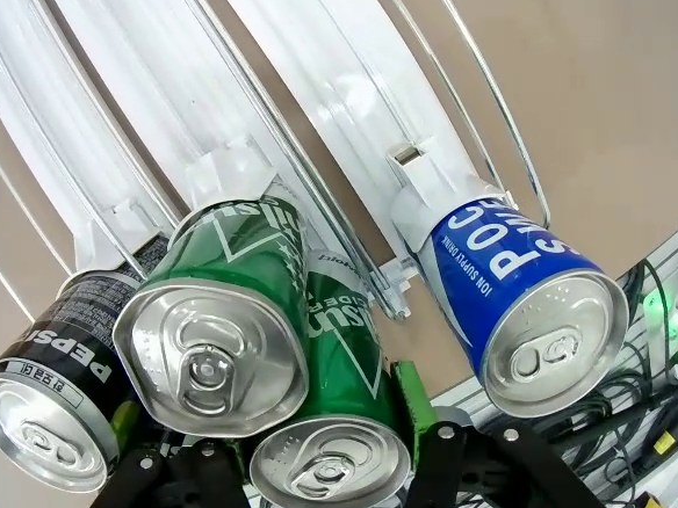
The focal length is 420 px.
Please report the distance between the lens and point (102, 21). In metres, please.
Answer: 0.178 m
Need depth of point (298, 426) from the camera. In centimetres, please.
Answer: 11.3 cm
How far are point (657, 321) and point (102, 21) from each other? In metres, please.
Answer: 0.659 m
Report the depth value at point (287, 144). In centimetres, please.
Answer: 21.2 cm
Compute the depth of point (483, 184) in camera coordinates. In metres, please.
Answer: 0.173 m
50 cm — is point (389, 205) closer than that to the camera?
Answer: Yep
